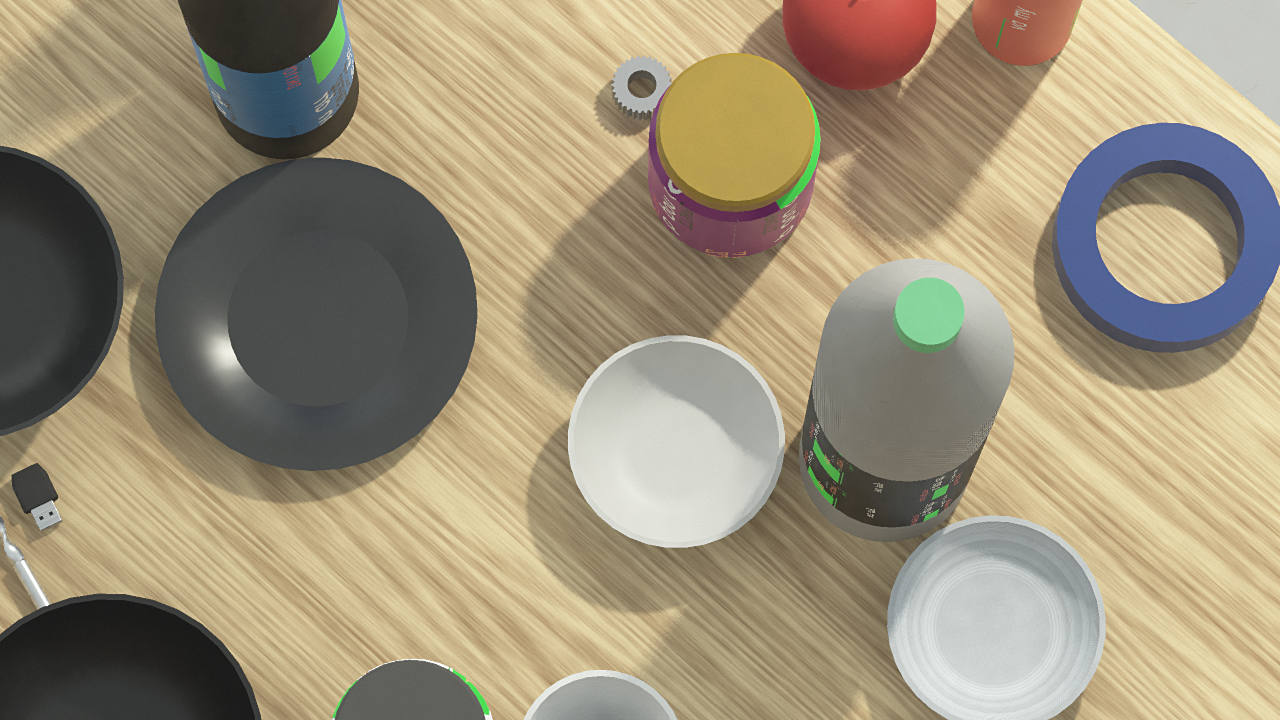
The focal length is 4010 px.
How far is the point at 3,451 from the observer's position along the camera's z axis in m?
2.04

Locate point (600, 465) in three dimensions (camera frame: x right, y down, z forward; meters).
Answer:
(-0.020, 0.053, 2.026)

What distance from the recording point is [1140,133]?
2.05 m

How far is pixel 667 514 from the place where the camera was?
2.02 meters

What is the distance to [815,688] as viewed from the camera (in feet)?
6.60

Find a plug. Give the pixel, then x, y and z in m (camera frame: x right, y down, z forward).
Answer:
(37, 495), at (-0.304, 0.068, 2.025)

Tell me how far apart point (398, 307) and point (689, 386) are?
0.15m

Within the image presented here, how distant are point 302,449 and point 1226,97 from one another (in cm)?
51.2

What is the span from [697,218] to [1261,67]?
2.935 feet

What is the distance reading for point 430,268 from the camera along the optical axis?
2.05 meters

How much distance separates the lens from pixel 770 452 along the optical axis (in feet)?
6.62

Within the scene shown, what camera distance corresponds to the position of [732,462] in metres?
2.03

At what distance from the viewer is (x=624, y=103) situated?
2.07 metres

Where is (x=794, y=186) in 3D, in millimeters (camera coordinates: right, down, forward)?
(77, -86, 1988)

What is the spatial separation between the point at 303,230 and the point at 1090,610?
0.45 metres
